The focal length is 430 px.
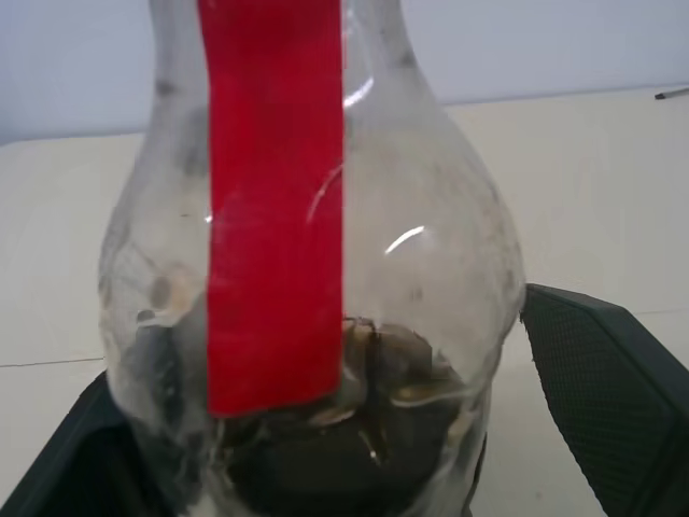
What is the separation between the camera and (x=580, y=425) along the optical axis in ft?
0.234

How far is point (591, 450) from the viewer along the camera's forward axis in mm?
69

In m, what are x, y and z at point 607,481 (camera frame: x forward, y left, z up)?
(0.066, -0.041, -0.035)

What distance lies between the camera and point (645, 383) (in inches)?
2.33

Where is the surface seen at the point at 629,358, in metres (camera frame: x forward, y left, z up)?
(0.063, -0.043, -0.015)

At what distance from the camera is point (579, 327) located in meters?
0.073

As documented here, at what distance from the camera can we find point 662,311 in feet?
0.613

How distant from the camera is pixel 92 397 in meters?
0.067

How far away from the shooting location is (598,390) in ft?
0.222

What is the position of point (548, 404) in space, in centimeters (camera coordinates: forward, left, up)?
(8.1, -4.0, -2.8)

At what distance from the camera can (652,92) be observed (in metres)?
0.478

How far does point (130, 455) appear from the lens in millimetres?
66
